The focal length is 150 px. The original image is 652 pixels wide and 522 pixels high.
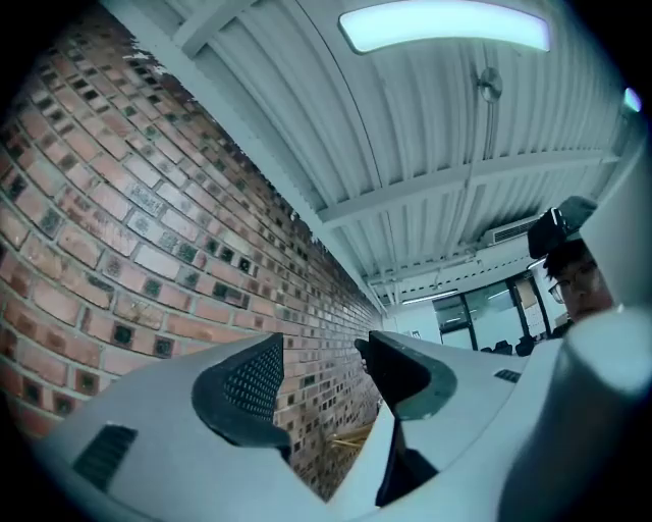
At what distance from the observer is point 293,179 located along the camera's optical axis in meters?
1.22

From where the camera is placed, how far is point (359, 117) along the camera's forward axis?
79.6 cm

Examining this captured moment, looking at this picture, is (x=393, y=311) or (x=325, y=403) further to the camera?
(x=393, y=311)

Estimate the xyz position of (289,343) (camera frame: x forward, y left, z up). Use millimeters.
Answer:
(602, 155, -358)

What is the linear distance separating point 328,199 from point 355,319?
1254mm

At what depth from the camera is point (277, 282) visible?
2.094ft

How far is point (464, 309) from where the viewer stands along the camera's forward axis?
125.04 inches

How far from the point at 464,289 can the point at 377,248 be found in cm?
331.9

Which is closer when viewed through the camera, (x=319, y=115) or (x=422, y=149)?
(x=319, y=115)

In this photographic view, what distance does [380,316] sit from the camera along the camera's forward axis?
11.733 feet

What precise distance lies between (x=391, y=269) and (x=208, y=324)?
2.71 meters

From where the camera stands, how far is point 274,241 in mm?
686

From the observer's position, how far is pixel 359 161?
42.92 inches

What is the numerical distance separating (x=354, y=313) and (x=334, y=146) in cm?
154.7

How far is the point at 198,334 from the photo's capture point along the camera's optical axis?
0.30 metres

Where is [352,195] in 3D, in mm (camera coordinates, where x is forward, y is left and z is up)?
(1359, -250, 597)

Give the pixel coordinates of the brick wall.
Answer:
(122, 235)

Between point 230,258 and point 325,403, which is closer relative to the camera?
point 230,258
